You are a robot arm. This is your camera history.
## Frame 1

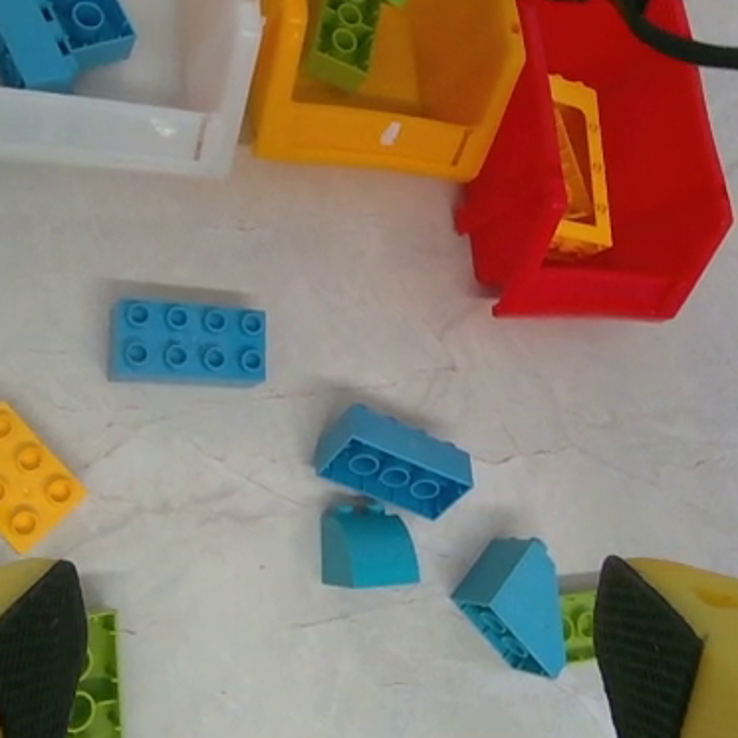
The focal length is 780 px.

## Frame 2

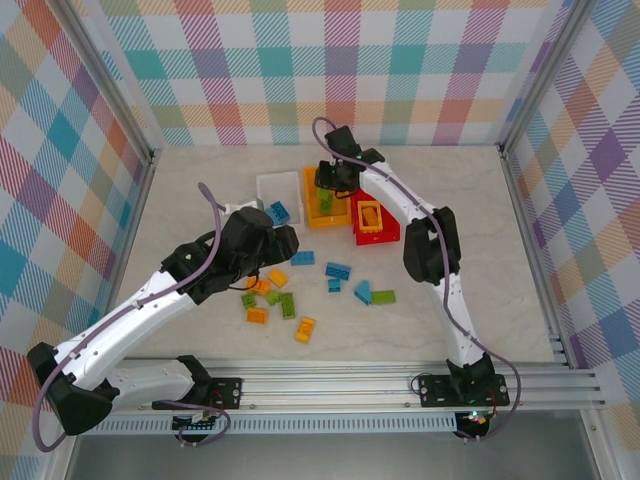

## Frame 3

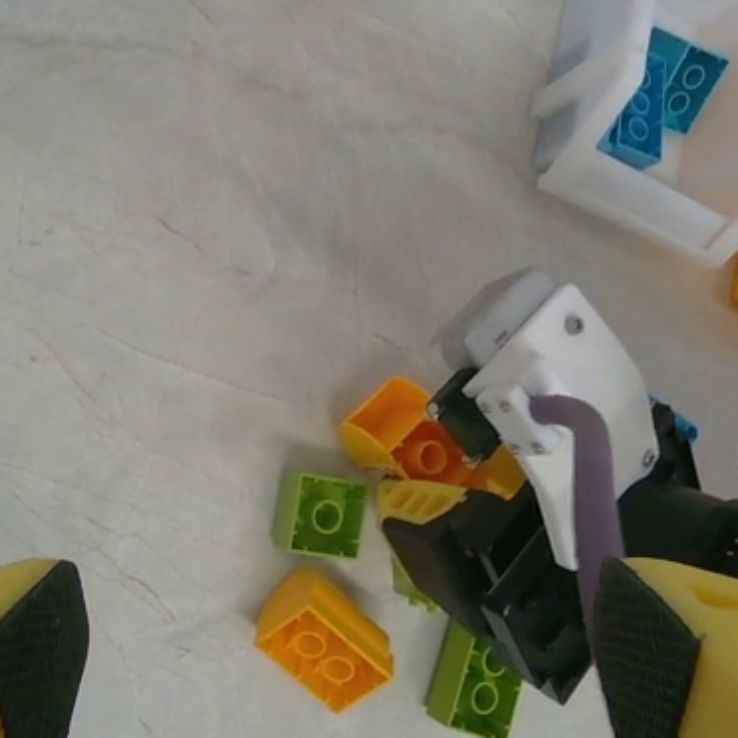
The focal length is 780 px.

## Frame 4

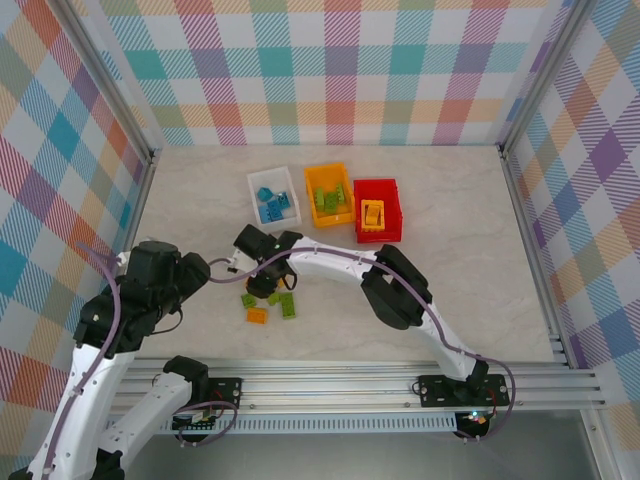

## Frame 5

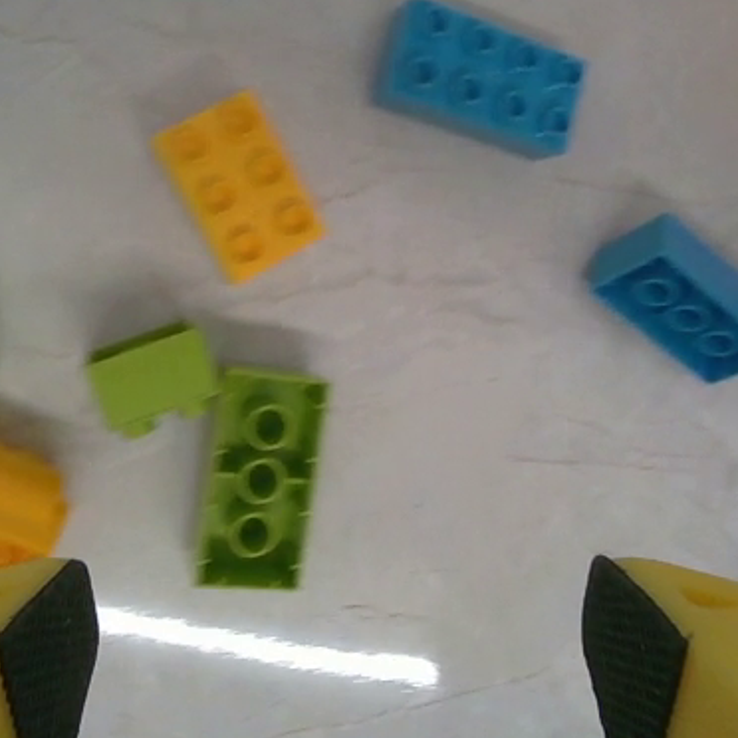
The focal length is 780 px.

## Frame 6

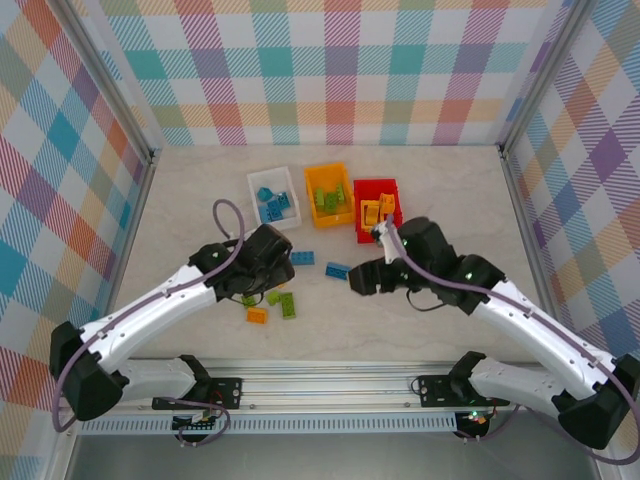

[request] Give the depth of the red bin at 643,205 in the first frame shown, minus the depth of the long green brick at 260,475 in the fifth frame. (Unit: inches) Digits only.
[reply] 8.1
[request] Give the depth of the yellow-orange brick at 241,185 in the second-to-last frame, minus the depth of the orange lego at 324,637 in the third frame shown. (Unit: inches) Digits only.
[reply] -3.1
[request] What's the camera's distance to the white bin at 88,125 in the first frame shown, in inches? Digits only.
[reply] 12.1
